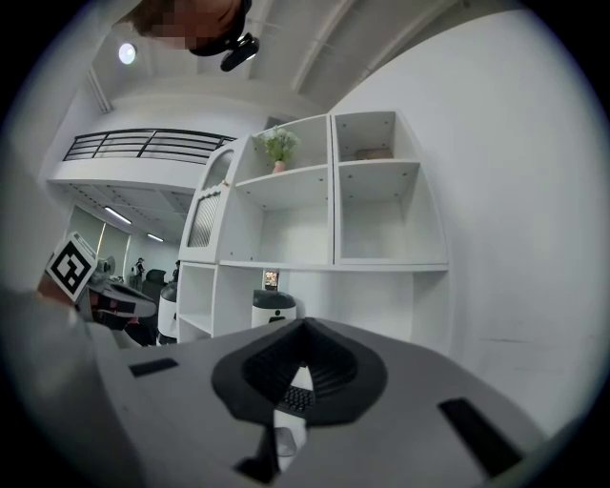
So how far away from us is the spot at column 183, row 182 in this picture?
=> Approx. 166.7 centimeters
Give the depth of the spot at column 210, row 188 relative to the camera.
=> Approx. 58.3 centimeters
distance from camera to the spot at column 396, row 181?
=> Approx. 43.8 centimeters
Okay, the spot at column 263, row 143 versus the spot at column 231, row 121: which one's closer to the camera?
=> The spot at column 263, row 143
Camera distance of the spot at column 210, row 258?
=> Approx. 46.4 centimeters
Please report the distance between the lens and the spot at column 332, row 221.
=> Approx. 37.8 centimeters
Now find how far the spot at column 231, row 121 is from the spot at column 396, row 181.
=> Approx. 364.9 centimeters
